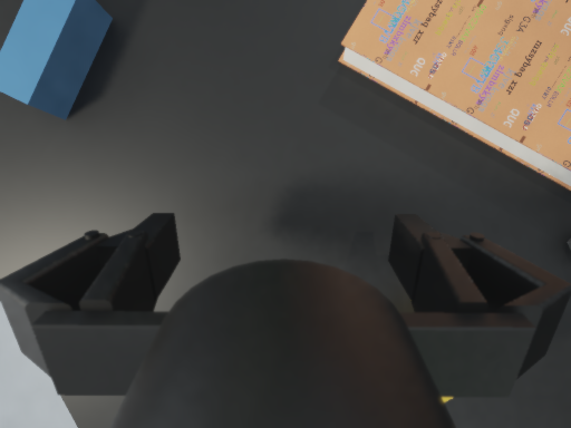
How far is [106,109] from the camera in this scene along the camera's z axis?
19.3cm

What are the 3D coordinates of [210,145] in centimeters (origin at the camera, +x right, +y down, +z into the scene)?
(-4.3, -3.9, 18.8)

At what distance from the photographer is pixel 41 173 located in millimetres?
196

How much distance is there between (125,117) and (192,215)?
70 mm

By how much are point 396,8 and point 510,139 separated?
0.086 meters

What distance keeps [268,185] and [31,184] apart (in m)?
0.142

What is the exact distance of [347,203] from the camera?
0.592 feet

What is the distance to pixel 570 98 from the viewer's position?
155 mm

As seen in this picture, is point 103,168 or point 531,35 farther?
point 103,168

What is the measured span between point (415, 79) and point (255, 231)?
11.3 cm

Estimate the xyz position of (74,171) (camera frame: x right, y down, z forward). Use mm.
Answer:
(-125, -25, 194)

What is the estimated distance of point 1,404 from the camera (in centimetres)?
94.8

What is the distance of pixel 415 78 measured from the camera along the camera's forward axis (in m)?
0.161

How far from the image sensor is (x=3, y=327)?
3.126 feet

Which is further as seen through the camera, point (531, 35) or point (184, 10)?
point (184, 10)

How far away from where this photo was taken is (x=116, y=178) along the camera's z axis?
0.192m
